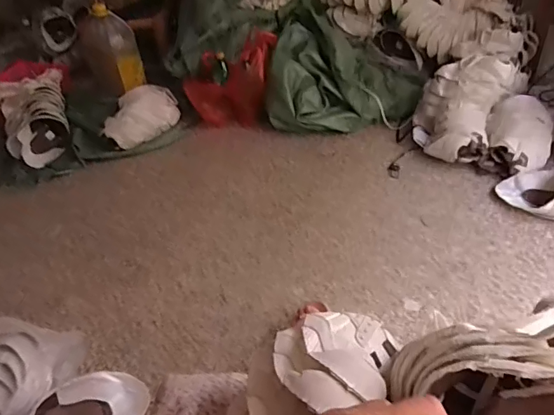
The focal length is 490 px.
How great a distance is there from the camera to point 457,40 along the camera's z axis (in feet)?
5.677

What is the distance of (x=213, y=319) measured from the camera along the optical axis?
1.073 m

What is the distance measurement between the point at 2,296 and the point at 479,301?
1.058m

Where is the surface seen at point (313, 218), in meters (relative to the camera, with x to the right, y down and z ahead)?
(0.099, 0.030, 1.325)

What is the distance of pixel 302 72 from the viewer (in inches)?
65.57

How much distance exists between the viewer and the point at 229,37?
1.781 meters

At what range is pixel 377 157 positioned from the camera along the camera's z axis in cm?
153.0

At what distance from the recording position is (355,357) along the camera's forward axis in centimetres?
41.5

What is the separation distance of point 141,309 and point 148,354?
0.119 meters

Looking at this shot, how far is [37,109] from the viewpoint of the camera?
1.638 metres

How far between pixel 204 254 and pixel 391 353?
2.555 ft

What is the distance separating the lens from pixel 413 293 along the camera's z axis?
1.087 metres

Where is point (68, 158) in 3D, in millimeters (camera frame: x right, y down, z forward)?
(-665, -155, 1568)

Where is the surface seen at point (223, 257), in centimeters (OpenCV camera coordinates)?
(-13.1, 12.3, 121.1)

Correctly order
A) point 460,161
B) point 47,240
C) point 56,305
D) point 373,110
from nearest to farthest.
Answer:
point 56,305 < point 47,240 < point 460,161 < point 373,110

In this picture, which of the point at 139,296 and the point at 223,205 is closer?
the point at 139,296

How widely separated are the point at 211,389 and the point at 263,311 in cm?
53.8

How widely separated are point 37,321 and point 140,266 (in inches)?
9.82

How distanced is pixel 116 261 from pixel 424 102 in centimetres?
105.8

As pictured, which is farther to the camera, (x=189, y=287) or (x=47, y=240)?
(x=47, y=240)

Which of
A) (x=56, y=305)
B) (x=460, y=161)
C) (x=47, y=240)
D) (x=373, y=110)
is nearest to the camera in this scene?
(x=56, y=305)

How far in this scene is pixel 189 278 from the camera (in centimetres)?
116.2

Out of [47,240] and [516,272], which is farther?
[47,240]
